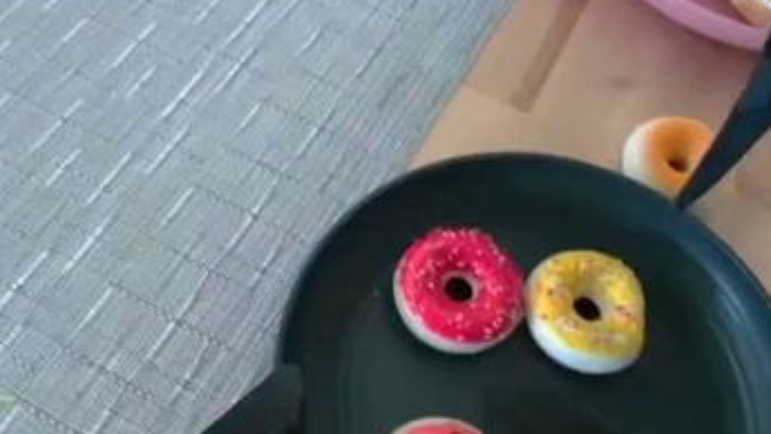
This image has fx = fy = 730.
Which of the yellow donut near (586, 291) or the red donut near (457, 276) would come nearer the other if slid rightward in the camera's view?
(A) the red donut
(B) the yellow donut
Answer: (A) the red donut
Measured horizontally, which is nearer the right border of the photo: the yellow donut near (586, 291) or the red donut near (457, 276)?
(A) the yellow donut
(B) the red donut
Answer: (A) the yellow donut
